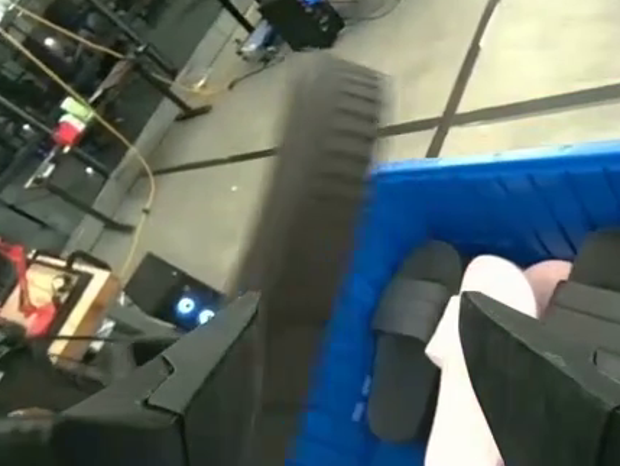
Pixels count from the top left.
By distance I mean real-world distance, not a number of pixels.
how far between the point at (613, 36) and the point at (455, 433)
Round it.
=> 1.9 meters
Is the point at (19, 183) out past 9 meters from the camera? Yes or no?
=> no
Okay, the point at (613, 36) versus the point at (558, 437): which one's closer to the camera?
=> the point at (558, 437)
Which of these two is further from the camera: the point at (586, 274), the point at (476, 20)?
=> the point at (476, 20)
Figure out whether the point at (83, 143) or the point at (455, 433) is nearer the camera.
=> the point at (455, 433)
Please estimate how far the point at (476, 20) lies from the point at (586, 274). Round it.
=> 2.5 meters
